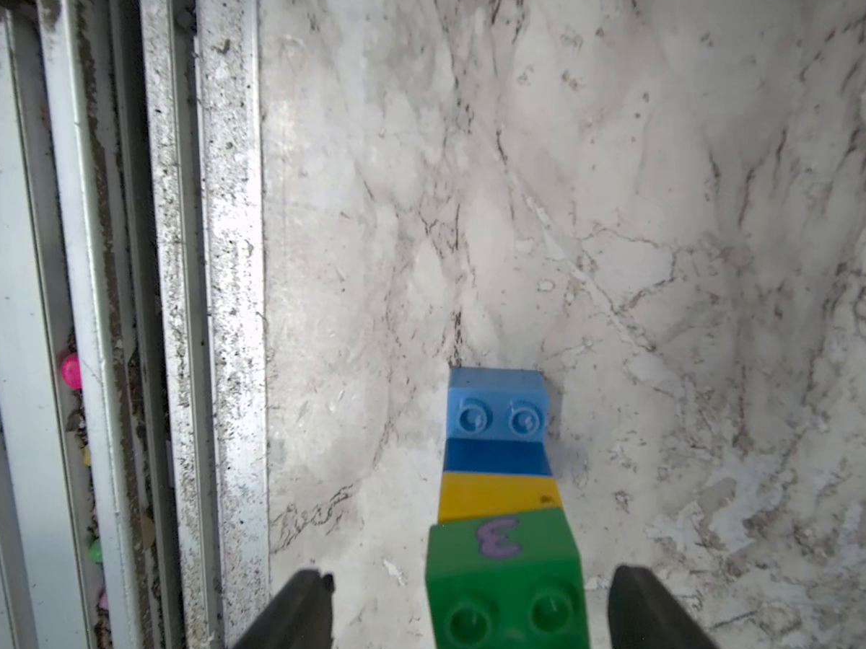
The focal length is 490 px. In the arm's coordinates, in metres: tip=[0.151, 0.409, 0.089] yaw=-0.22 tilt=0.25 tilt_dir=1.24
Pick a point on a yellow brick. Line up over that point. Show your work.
Yellow brick: pixel (476, 495)
Where the gripper would land: (461, 599)
Gap right in the image ≈ 0.005 m
Gap up in the image ≈ 0.004 m
Image right, in the arm's axes = (cos(yaw), sin(yaw)) = (cos(-0.22), sin(-0.22)) = (0.976, -0.218)
Image up, in the arm's axes = (-sin(yaw), cos(yaw)) = (0.218, 0.976)
Move = gap right × image right + gap up × image up = 0.005 × (0.976, -0.218) + 0.004 × (0.218, 0.976) = (0.006, 0.003) m
Target = tip + move = (0.151, 0.409) + (0.006, 0.003) = (0.157, 0.412) m
Distance to move = √(0.006² + 0.003²) = 0.007 m
Lined up to begin with (within 0.02 m)? 0.007 < 0.02, so yes
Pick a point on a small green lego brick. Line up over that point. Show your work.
Small green lego brick: pixel (505, 583)
Where the gripper would land: (461, 599)
Gap right in the image ≈ 0.008 m
Gap up in the image ≈ 0.004 m
Image right, in the arm's axes = (cos(yaw), sin(yaw)) = (cos(-0.22), sin(-0.22)) = (0.976, -0.218)
Image up, in the arm's axes = (-sin(yaw), cos(yaw)) = (0.218, 0.976)
Move = gap right × image right + gap up × image up = 0.008 × (0.976, -0.218) + 0.004 × (0.218, 0.976) = (0.009, 0.002) m
Target = tip + move = (0.151, 0.409) + (0.009, 0.002) = (0.160, 0.411) m
Distance to move = √(0.009² + 0.002²) = 0.009 m
Lined up to begin with (within 0.02 m)? 0.009 < 0.02, so yes
